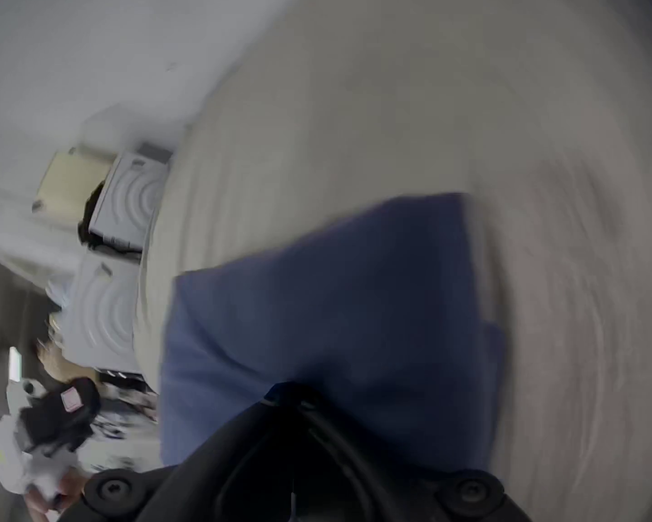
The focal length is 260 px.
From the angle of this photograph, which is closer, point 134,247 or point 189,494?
point 189,494

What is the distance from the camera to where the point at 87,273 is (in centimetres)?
88.1

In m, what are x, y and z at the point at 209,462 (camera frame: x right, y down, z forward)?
(-0.029, 0.054, 0.049)

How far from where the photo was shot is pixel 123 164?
1.11m

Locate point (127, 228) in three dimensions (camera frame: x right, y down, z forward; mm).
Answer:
(-1032, -186, 1080)

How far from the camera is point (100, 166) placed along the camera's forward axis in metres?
1.00

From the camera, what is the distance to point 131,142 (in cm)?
119.3

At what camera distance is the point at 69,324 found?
748 millimetres

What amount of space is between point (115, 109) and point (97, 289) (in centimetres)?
99.0

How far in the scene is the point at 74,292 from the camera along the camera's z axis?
808 mm

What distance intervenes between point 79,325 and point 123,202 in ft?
2.28

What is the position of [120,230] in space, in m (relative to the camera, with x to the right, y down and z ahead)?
(-1.059, -0.178, 1.045)

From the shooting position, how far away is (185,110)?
1.08 metres

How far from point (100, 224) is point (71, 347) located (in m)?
0.64

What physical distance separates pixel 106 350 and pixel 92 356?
0.08 meters

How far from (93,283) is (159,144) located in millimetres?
929

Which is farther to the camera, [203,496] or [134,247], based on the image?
[134,247]

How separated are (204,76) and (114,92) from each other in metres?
0.52

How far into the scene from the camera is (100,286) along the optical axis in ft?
3.01

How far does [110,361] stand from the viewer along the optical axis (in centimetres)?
85.4
